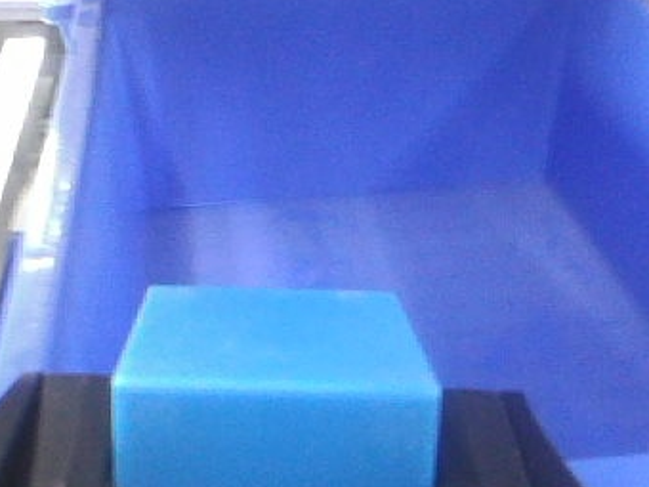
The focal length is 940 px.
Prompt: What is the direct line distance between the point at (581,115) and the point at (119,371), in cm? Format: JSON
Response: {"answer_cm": 59}

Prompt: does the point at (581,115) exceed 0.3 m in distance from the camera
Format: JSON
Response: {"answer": true}

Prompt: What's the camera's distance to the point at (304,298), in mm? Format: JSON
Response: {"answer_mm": 129}

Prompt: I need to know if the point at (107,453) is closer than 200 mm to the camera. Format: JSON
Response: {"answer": true}

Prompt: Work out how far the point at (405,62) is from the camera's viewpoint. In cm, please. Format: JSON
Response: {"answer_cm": 65}

